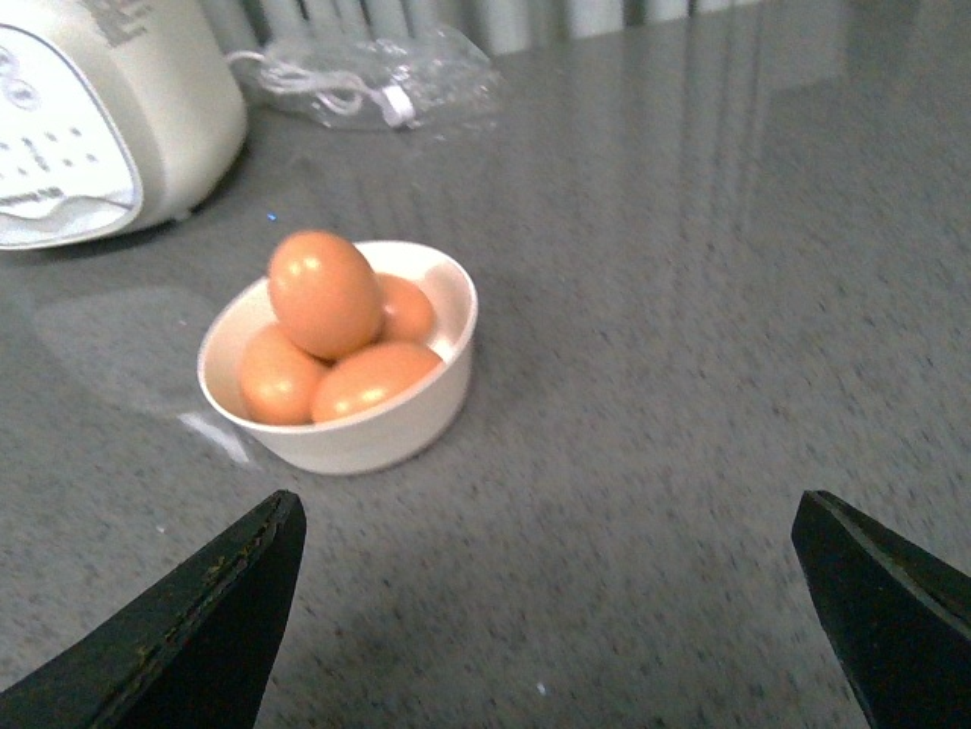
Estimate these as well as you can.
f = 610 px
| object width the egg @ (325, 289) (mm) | 41 |
